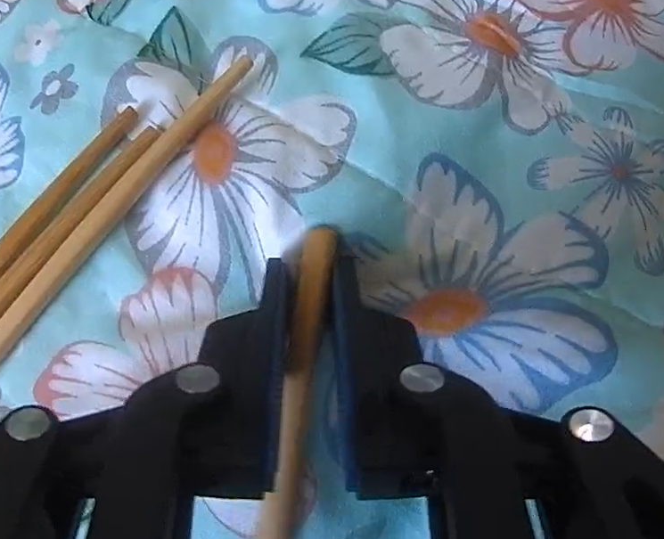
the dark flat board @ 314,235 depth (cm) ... not found
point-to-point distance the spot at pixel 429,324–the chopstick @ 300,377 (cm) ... 3.1
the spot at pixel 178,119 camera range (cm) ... 13.8
